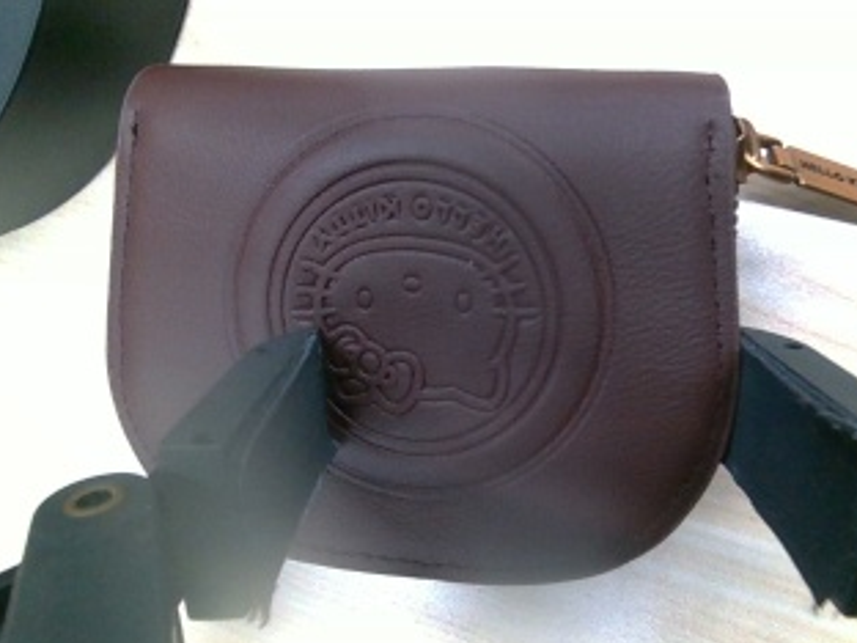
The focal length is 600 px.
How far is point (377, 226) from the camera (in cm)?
9.3
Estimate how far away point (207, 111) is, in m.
0.10
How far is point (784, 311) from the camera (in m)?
0.11
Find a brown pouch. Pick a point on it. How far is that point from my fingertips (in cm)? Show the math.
Where the fingertips would meet: at (515, 364), depth ≈ 11.2 cm
Brown pouch: at (471, 218), depth ≈ 9.1 cm
Forward = object depth - fingertip depth = 9.1 - 11.2 = -2.1 cm
Right of the fingertips ≈ -0.8 cm
Down from the fingertips ≈ -2.3 cm
Total distance = √(forward² + right² + down²) = √((-2.1)² + (-0.8)² + (-2.3)²) = 3.2 cm
